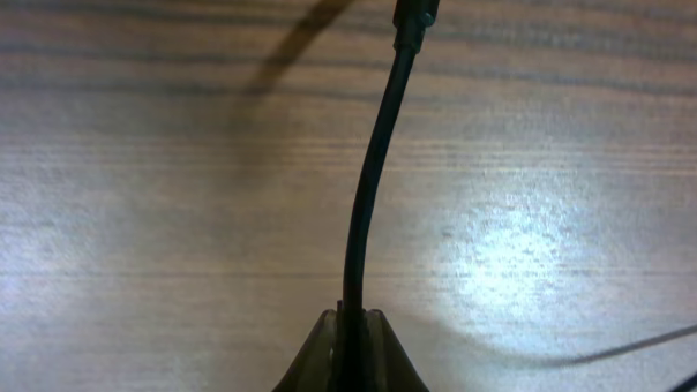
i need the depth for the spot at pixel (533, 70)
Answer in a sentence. The spot at pixel (533, 70) has a depth from the camera of 11 cm.
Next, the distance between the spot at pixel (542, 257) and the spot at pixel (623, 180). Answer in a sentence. Measured in 3D, the distance from the spot at pixel (542, 257) to the spot at pixel (623, 180) is 4 cm.
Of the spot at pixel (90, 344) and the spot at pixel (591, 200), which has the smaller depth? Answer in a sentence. From the camera's viewpoint, the closer of the spot at pixel (90, 344) and the spot at pixel (591, 200) is the spot at pixel (591, 200).
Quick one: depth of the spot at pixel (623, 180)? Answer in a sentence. From the lens, the spot at pixel (623, 180) is about 13 cm away.
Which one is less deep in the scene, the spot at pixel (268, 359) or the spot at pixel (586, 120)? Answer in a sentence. Depth-wise, of the spot at pixel (268, 359) and the spot at pixel (586, 120), the nearer is the spot at pixel (586, 120).
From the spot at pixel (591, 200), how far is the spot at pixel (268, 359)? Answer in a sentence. Measured point to point, the spot at pixel (591, 200) and the spot at pixel (268, 359) are 14 cm apart.
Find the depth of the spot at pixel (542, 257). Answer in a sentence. The spot at pixel (542, 257) has a depth from the camera of 14 cm.
